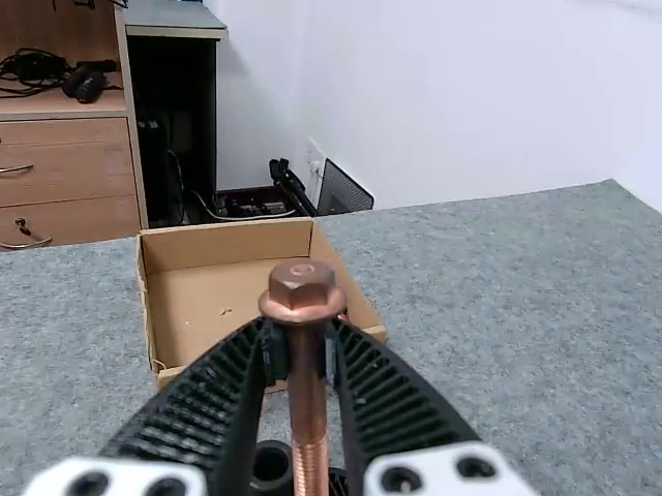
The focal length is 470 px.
What's the distance from my viewpoint to the copper-coloured bolt at pixel x=300, y=296?
0.12 meters
Find the real distance, not the image one, between point x=531, y=152 and the copper-coloured bolt at pixel x=300, y=296.
0.76 meters
In terms of distance to the camera, which is greater: point x=370, y=235 or point x=576, y=155?
point x=576, y=155
